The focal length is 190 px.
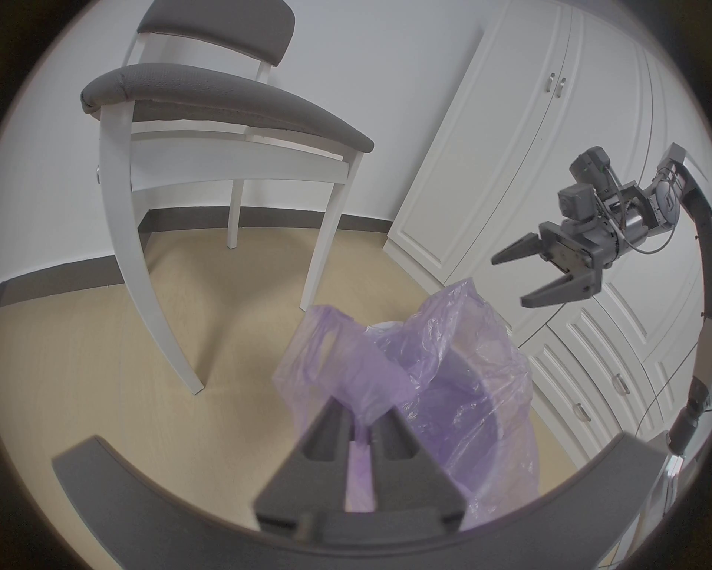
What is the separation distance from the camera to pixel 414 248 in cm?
88.2

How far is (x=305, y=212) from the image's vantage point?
0.861 metres

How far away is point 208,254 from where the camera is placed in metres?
0.534

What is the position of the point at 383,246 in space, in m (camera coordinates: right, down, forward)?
(0.152, -0.221, 1.098)

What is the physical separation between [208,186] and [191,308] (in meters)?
0.461

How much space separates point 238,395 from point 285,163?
0.395m

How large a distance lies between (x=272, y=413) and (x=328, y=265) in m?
0.547

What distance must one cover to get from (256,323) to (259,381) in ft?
0.494

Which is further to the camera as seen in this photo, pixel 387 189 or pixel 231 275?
pixel 387 189

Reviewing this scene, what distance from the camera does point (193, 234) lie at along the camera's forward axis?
569 millimetres

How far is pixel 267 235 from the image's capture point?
2.452ft

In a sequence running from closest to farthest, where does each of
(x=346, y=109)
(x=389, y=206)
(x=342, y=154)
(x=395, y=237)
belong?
(x=342, y=154) → (x=346, y=109) → (x=395, y=237) → (x=389, y=206)

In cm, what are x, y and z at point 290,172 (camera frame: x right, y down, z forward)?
(-8.3, -14.0, 21.2)

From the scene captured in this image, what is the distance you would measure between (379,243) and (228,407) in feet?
3.374

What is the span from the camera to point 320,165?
0.250 m

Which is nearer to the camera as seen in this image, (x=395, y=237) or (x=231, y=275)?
(x=231, y=275)

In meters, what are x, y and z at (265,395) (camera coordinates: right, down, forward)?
(-0.180, 0.215, 0.324)

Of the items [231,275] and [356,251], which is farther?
[356,251]

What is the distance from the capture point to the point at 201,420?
0.234m

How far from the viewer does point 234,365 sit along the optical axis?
33.9 centimetres

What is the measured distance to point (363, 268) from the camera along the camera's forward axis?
82.6 centimetres

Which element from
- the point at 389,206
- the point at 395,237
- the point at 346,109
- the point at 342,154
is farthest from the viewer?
the point at 389,206

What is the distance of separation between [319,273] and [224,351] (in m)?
0.283
